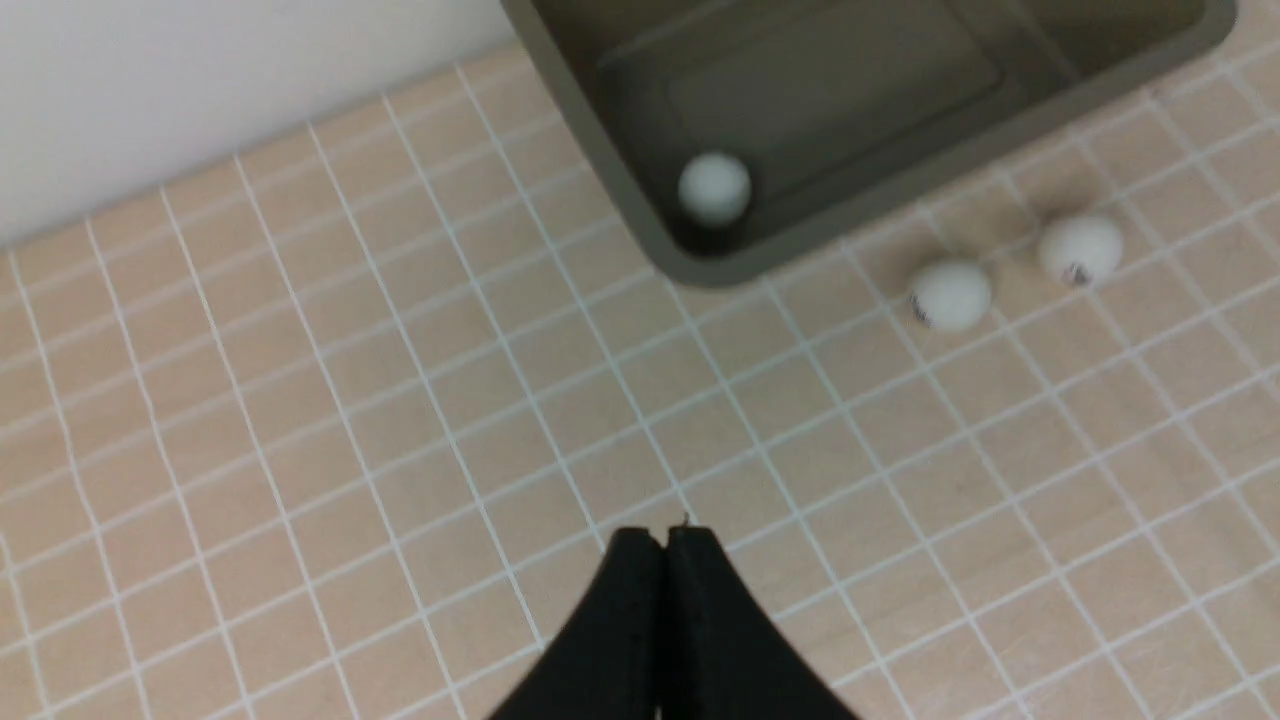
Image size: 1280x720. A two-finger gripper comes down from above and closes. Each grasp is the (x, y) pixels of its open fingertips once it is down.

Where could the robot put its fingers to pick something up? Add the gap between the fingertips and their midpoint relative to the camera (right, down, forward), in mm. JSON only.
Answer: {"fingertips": [[892, 275], [996, 334]], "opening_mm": 59, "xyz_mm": [154, -34, 466]}

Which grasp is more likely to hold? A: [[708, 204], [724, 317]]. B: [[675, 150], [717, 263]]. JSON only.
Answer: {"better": "B", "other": "finger_hits_object"}

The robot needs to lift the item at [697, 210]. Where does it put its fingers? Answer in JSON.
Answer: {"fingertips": [[662, 203], [766, 197]]}

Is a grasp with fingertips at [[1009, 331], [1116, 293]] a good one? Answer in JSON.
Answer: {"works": false, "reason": "slips"}

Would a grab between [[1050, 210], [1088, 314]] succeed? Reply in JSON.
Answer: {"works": true}

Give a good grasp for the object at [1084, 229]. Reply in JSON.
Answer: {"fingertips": [[1020, 226], [1117, 295]]}

